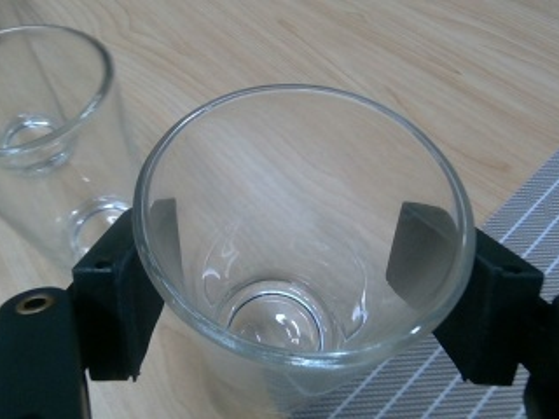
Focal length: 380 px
range to the point at [540, 322]	75 mm
the point at [517, 41] depth	333 mm
the point at [416, 137] distance to camera	87 mm
